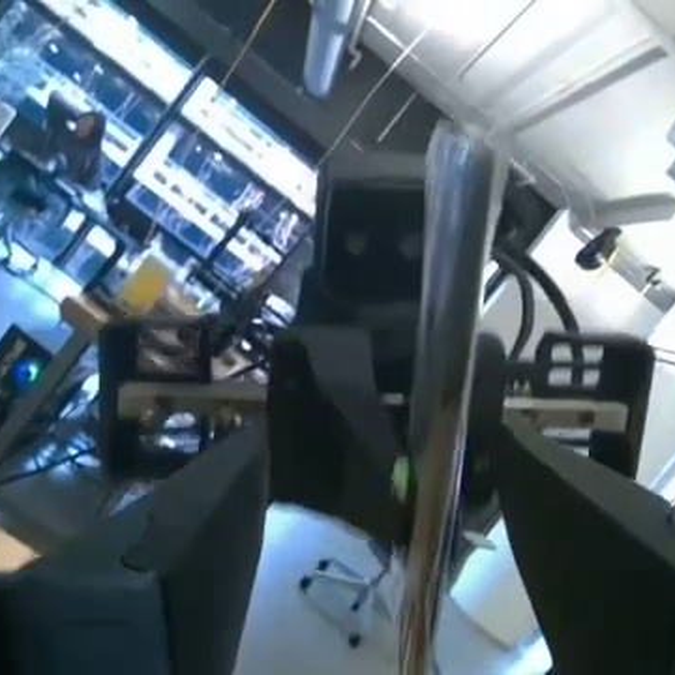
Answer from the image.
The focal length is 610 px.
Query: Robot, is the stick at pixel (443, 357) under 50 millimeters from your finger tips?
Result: Yes.
